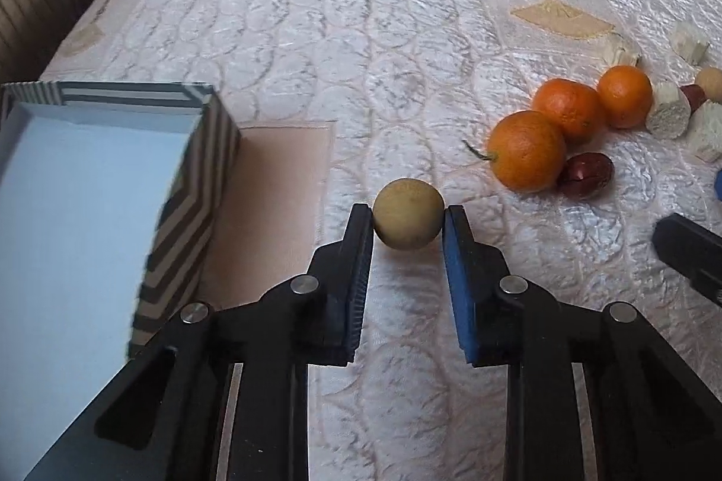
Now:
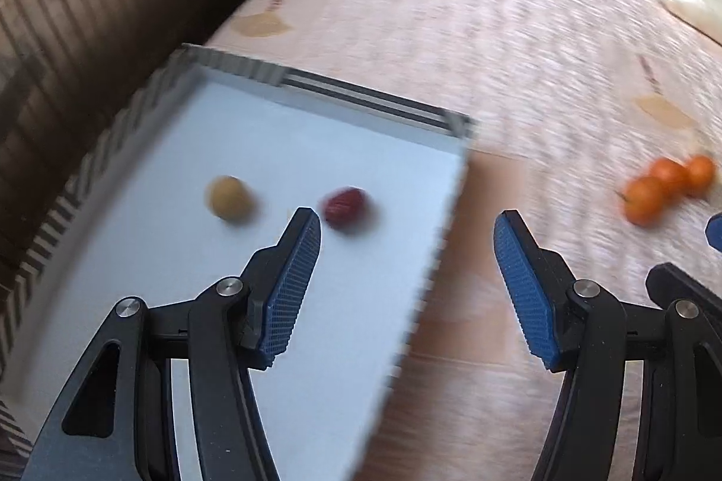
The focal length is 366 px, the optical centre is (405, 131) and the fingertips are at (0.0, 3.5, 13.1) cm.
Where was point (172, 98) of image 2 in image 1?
[1, 144]
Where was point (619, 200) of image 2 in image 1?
[483, 158]
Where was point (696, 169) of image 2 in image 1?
[617, 88]
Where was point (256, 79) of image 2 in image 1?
[49, 102]
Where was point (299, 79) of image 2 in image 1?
[71, 91]
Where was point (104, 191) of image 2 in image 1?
out of view
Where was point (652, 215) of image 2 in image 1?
[547, 170]
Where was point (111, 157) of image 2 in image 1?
out of view
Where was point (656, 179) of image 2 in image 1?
[543, 116]
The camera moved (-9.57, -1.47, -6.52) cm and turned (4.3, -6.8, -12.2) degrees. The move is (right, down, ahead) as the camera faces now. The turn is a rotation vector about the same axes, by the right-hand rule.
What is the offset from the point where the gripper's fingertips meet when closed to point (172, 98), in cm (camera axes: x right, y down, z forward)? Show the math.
Same point in image 1: (1, 144)
Lens distortion: too large to triangulate
Depth ≈ 24.1 cm
Right of the camera ≈ -18.1 cm
Down from the camera ≈ -2.6 cm
From the fingertips = (right, down, depth) - fingertips = (-18.1, -2.6, 24.1) - (0.0, 3.5, 13.1) = (-18.1, -6.1, 11.0) cm
Between the fingers? no
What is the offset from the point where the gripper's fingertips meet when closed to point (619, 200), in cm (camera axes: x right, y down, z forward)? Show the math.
Same point in image 1: (483, 158)
Lens distortion: too large to triangulate
Depth ≈ 21.8 cm
Right of the camera ≈ 14.8 cm
Down from the camera ≈ 4.8 cm
From the fingertips = (right, down, depth) - fingertips = (14.8, 4.8, 21.8) - (0.0, 3.5, 13.1) = (14.8, 1.3, 8.7) cm
Between the fingers? no
